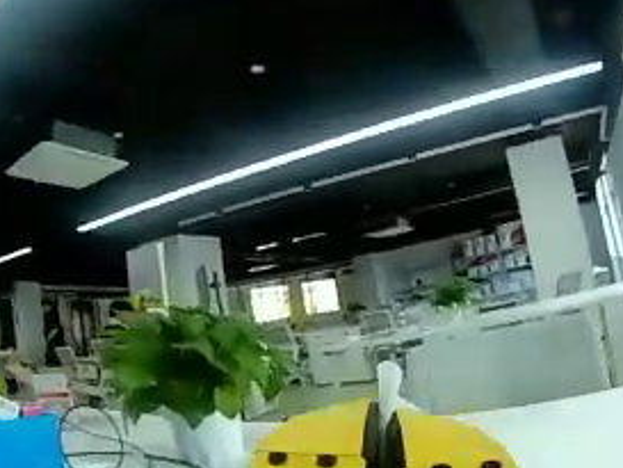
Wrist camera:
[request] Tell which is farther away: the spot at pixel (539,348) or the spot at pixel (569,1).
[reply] The spot at pixel (569,1)
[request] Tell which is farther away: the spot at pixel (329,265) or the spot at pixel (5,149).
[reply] The spot at pixel (329,265)
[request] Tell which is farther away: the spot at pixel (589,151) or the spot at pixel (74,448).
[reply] The spot at pixel (589,151)
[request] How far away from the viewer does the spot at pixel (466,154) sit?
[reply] 4.67 meters
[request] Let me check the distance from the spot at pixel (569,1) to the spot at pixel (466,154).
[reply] 2.18 meters
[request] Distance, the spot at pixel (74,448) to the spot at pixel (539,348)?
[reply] 1.07 meters
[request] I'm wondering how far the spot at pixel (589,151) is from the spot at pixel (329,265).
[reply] 3.25 meters
